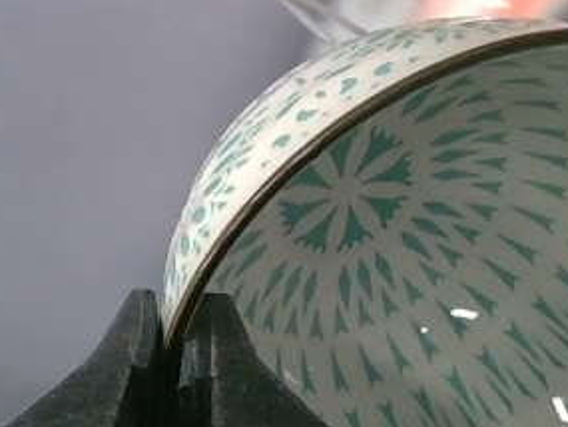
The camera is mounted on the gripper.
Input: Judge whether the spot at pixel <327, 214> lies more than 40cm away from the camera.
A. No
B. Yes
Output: A
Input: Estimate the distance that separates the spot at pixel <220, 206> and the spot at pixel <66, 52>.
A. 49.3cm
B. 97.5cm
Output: A
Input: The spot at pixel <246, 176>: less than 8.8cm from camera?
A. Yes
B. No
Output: B
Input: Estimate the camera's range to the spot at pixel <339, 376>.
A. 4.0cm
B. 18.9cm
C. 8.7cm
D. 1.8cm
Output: B
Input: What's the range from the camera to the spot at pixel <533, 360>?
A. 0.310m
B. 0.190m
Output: B
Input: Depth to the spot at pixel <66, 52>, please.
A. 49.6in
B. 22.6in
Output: B
